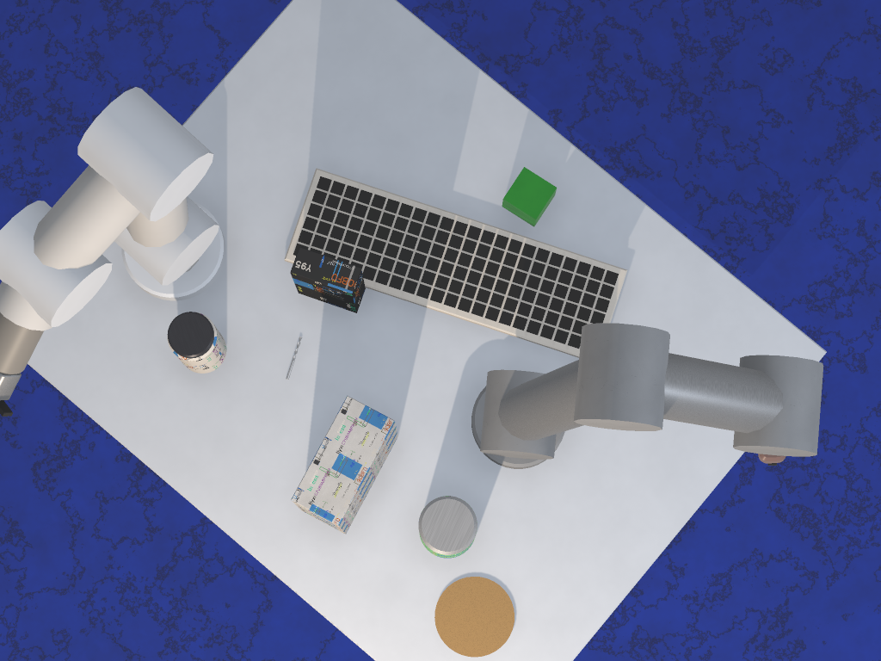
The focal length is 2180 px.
Prompt: How far from the camera would you say point x=570, y=520 is (meters)?
Response: around 2.84 m

Prompt: what is distance of the jar located at x=196, y=342 to the camera
In meters, please.
Response: around 2.72 m

Prompt: What is the distance between the coaster located at x=474, y=616 and the jar located at x=196, y=342, measured point to point (meters)?
Response: around 0.51 m

Prompt: In this picture, how far from the camera is point x=502, y=271 (meters)?
Response: around 2.87 m

Prompt: Depth to the box located at x=328, y=280, please. In meters, please.
Response: around 2.72 m

